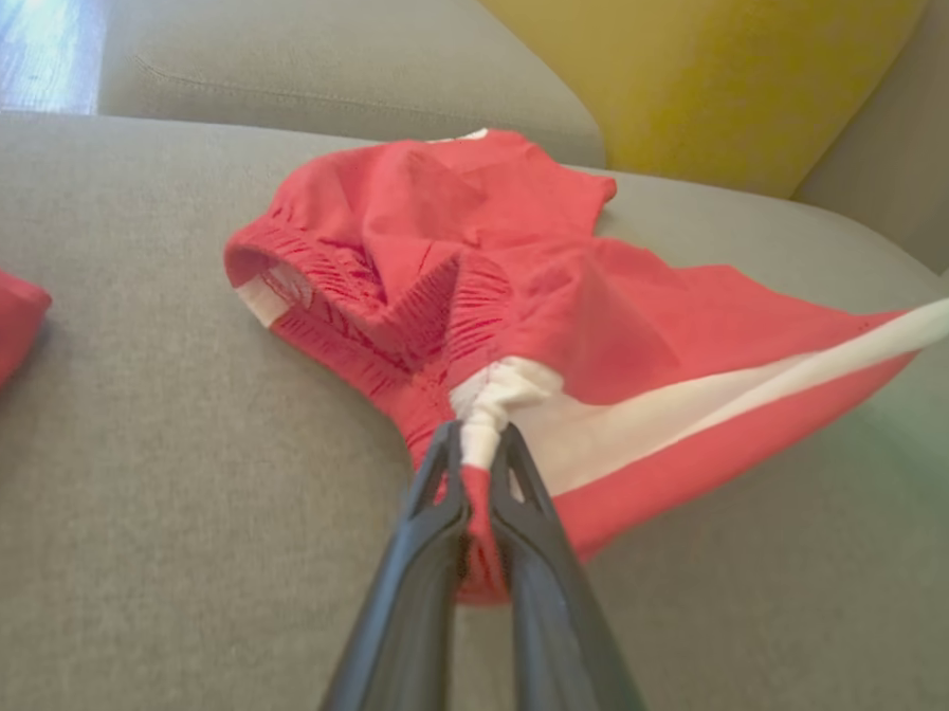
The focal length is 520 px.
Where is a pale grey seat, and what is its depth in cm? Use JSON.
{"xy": [373, 64], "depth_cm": 52.2}
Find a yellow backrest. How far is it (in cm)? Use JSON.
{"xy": [722, 76], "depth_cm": 58.9}
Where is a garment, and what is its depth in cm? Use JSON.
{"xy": [420, 265], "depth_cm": 17.5}
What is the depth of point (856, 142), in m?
0.716
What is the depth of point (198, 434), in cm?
17.2
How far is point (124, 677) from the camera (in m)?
0.128
